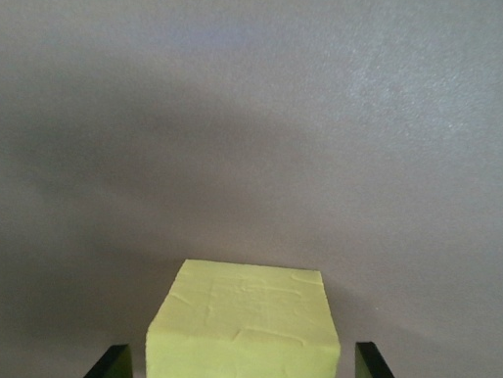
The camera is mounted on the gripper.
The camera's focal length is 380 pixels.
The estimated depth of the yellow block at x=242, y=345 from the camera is 12.0 cm.
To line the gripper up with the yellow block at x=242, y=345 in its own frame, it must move 2.2 cm up.
